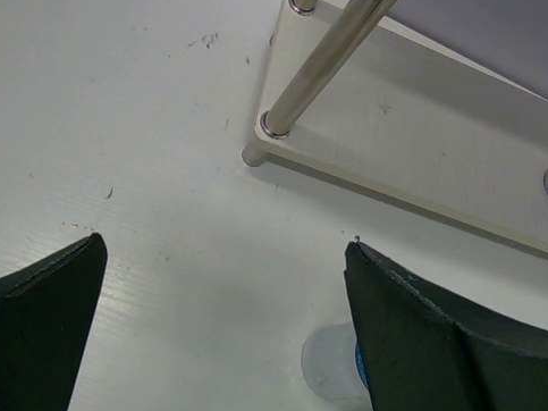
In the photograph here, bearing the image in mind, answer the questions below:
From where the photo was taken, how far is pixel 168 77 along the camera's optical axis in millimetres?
459

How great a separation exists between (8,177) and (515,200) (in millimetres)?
504

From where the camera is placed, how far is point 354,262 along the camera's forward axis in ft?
0.462

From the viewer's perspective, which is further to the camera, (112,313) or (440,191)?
(440,191)

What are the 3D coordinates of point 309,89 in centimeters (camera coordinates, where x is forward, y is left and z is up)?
(34.1, -2.7, 8.9)

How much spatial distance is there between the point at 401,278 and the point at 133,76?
0.407 metres

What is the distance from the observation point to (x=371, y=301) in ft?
0.402

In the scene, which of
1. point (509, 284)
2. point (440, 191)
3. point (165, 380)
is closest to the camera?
point (165, 380)

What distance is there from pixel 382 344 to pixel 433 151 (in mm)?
394

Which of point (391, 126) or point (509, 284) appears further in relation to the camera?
point (509, 284)

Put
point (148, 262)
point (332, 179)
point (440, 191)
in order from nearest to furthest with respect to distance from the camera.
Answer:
point (148, 262) < point (440, 191) < point (332, 179)

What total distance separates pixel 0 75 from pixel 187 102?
0.587 feet

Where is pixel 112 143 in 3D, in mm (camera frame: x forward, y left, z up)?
(414, 154, 59)

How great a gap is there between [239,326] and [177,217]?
11.5 cm

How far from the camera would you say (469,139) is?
0.496m

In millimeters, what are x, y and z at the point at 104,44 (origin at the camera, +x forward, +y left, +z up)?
(445, 176, 167)

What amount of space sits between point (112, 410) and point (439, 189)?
0.361m

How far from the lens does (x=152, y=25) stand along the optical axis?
473mm

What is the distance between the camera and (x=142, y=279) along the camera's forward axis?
1.257 feet

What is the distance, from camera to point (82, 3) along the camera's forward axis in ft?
1.479

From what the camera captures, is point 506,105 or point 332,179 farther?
point 506,105

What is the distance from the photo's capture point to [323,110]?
1.427 ft

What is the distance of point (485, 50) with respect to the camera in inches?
24.80
